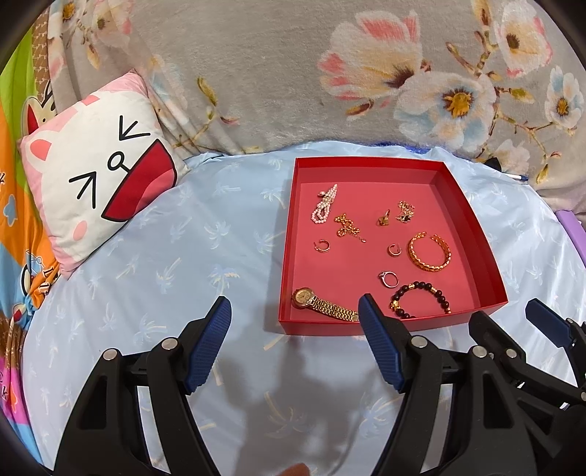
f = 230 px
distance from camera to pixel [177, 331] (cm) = 22
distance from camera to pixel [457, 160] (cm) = 34
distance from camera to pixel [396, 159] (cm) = 30
